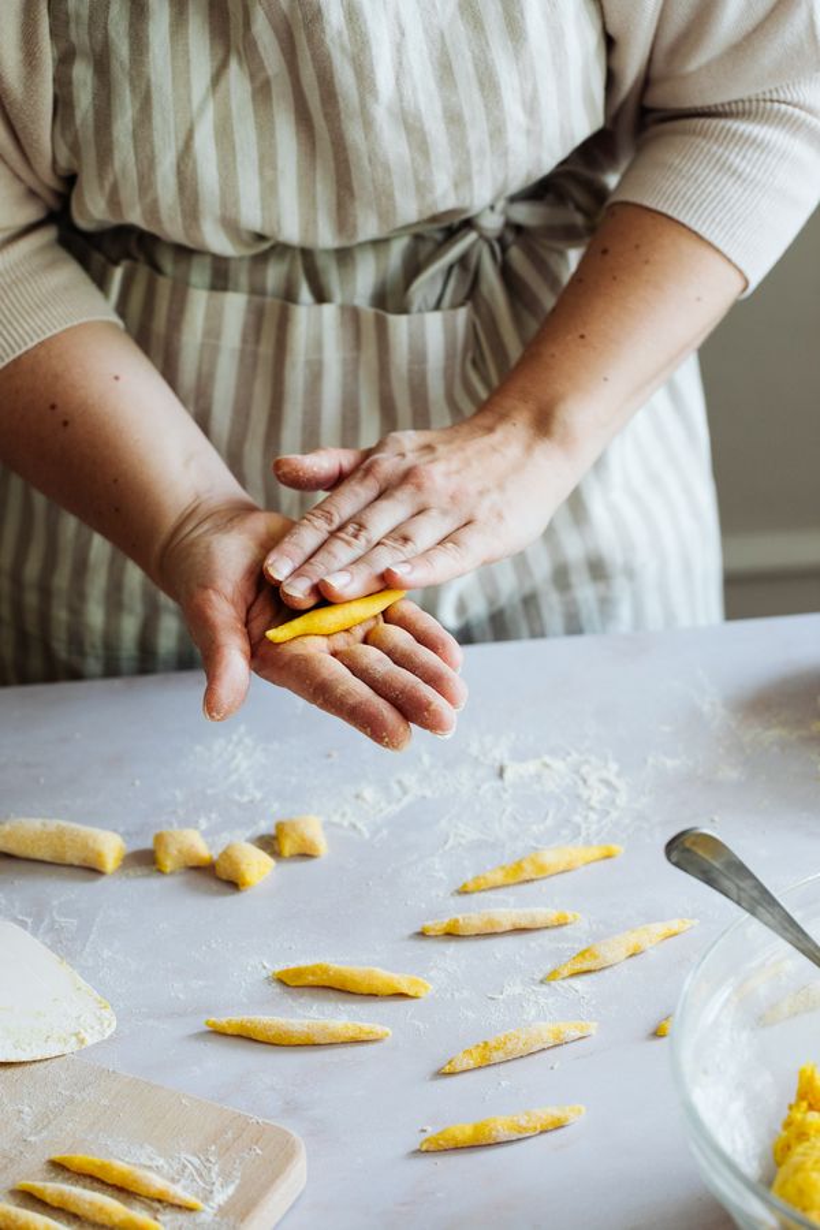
The camera sees the yellow dough piece at (297, 1031) at a depth of 85.7 cm.
The camera sees the surface at (552, 962) at a depth of 88.9 cm.
The camera sees the surface at (808, 693) at a depth of 106.5 cm.
